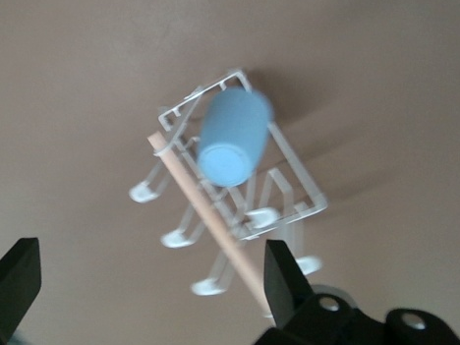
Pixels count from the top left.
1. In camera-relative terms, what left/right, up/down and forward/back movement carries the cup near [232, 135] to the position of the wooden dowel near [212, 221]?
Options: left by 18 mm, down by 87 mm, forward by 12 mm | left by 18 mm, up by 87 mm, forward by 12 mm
left by 18 mm, down by 87 mm, forward by 12 mm
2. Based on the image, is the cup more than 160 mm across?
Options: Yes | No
No
